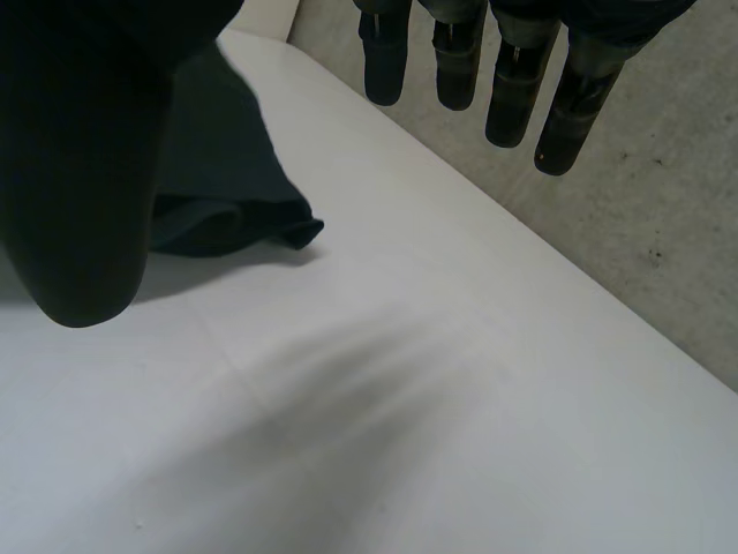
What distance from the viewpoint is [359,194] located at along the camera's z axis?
506 millimetres

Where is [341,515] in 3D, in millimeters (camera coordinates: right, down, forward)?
(-11, 117, 218)

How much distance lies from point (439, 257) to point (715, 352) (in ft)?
1.284

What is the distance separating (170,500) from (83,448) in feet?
0.142

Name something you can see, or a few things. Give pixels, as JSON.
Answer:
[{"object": "shorts", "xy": [218, 197]}]

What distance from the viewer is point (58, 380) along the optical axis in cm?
20.9

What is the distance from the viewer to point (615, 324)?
0.548 meters

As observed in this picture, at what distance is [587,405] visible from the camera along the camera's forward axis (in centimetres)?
38.1

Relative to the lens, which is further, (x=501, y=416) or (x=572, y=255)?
(x=572, y=255)

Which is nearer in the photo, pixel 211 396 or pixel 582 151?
pixel 211 396

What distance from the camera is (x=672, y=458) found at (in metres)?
0.379

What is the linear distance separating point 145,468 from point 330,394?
0.107 metres

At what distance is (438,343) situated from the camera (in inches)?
14.03

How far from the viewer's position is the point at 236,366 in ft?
0.847

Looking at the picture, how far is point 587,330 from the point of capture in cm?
49.9

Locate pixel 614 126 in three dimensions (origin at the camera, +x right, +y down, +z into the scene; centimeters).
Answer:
(32.7, -19.3, 59.2)

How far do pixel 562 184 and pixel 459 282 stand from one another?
30.5 centimetres

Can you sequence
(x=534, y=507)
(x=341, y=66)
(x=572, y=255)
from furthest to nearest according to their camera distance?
(x=341, y=66) > (x=572, y=255) > (x=534, y=507)
